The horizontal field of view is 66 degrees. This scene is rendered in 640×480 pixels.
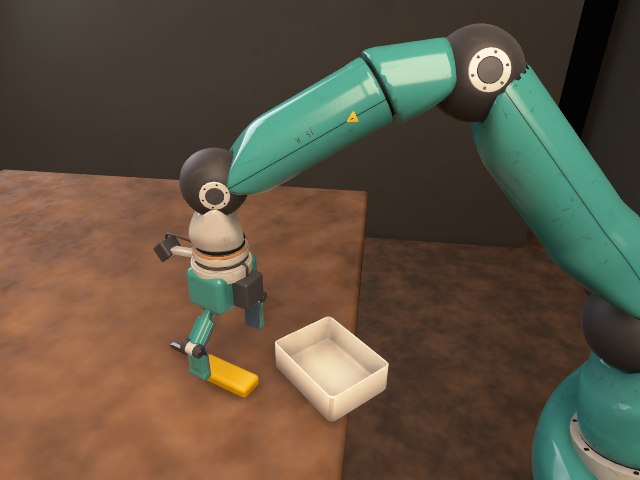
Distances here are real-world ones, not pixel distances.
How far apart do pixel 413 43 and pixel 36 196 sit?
1.063 meters

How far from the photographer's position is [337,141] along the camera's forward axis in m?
0.484

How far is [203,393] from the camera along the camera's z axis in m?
0.655

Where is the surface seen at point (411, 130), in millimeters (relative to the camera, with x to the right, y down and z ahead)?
(458, -548, 2463)

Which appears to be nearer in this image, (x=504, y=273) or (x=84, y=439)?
(x=84, y=439)

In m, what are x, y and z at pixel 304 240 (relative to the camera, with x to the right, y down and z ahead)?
(-0.032, 0.001, 1.020)

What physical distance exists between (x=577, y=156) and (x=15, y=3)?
9.188ft

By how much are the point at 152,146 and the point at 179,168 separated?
0.594 ft

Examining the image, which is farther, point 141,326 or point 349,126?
point 141,326

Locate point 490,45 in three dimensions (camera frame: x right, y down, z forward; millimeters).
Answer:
(156, -177, 449)

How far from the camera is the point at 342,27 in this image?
2.270 metres

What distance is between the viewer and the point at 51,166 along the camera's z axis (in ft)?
9.237

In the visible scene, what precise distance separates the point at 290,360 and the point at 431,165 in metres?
2.057

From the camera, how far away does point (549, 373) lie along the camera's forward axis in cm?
187.4

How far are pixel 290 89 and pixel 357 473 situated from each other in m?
1.752

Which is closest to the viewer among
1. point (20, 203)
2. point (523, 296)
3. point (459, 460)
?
point (20, 203)

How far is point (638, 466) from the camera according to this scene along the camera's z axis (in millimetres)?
537

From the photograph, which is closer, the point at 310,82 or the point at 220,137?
the point at 310,82

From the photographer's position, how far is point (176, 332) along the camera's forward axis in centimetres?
76.2

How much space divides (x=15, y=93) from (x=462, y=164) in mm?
2388

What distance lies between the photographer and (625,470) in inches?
21.33

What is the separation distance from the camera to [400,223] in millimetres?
2720

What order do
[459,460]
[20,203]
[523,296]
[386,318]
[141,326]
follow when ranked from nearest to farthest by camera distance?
1. [141,326]
2. [20,203]
3. [459,460]
4. [386,318]
5. [523,296]
